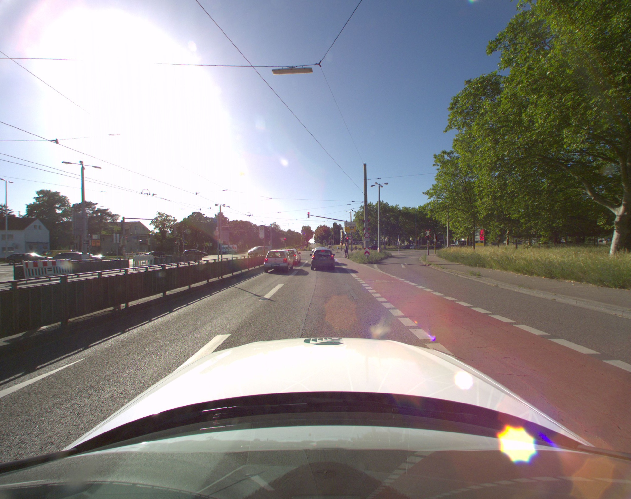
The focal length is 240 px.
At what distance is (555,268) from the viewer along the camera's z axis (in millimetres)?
9592

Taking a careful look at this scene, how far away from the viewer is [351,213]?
243 feet

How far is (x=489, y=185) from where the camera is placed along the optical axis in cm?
2054

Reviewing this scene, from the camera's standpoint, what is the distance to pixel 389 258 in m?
30.6

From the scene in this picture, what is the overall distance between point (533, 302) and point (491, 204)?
1850 cm

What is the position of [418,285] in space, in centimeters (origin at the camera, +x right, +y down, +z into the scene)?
(394, 149, 945)

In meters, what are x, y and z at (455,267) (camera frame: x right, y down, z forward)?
(9.23, 1.31, 16.05)

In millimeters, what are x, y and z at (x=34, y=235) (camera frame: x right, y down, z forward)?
(-66549, -2876, 55049)

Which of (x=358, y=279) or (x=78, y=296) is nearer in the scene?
(x=78, y=296)

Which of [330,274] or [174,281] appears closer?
[174,281]

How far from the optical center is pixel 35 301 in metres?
4.11

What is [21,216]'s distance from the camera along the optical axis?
2505 inches

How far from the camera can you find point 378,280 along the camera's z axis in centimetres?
1091

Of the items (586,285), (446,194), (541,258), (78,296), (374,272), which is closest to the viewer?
(78,296)

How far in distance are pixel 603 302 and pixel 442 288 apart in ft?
12.6

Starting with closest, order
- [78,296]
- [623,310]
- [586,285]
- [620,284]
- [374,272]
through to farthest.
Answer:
[78,296] → [623,310] → [620,284] → [586,285] → [374,272]

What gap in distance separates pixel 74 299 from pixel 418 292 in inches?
350

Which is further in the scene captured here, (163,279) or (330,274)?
(330,274)

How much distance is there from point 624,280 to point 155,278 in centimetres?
1436

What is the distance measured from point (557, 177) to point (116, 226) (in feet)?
323

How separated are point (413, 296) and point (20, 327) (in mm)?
8551

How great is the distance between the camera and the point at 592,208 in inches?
1142

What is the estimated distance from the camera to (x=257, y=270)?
16664mm
